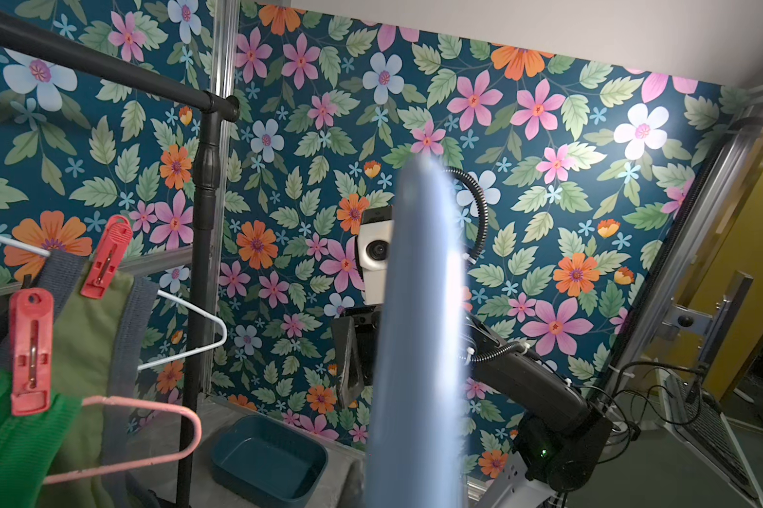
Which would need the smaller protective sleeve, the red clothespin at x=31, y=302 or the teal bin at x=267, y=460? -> the red clothespin
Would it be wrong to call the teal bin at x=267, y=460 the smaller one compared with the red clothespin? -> yes
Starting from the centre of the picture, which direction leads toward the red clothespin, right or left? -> left
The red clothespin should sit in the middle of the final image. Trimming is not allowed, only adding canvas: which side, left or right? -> left
